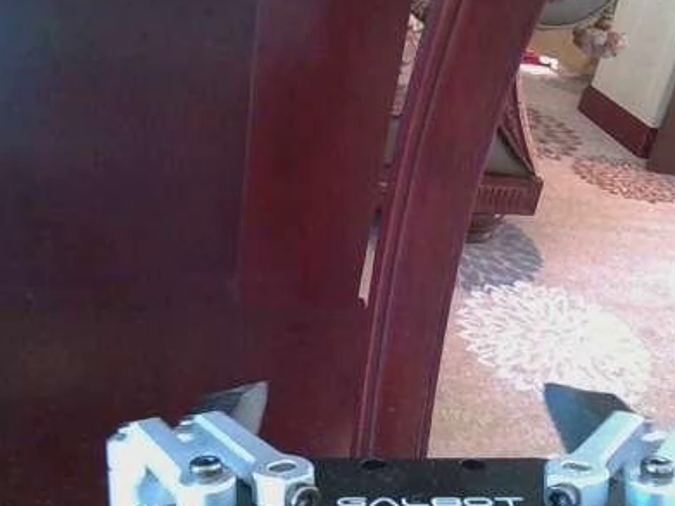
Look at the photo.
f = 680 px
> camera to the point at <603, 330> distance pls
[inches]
45.6 inches
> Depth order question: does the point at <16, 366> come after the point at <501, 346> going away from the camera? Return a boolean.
false
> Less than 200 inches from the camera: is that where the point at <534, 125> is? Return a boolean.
true
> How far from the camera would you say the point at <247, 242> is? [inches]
20.7 inches
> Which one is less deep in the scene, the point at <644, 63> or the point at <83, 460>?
the point at <83, 460>
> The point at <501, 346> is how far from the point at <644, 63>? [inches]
51.6 inches
